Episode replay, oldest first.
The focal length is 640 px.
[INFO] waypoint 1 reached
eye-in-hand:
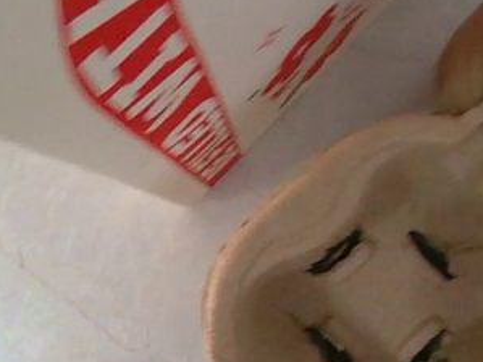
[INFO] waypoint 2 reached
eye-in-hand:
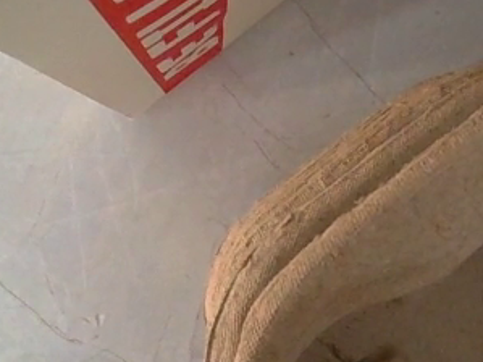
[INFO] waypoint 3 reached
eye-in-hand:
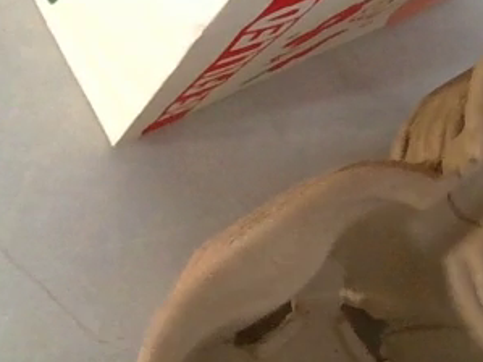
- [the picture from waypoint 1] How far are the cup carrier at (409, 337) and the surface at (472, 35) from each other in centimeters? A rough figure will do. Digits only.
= 10
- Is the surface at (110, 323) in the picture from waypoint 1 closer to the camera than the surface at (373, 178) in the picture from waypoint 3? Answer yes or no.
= no
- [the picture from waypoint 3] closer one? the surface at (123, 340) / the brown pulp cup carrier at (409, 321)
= brown pulp cup carrier at (409, 321)
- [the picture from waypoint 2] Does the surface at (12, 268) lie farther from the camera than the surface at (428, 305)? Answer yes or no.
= yes
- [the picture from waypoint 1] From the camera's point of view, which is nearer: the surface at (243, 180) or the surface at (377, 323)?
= surface at (377, 323)
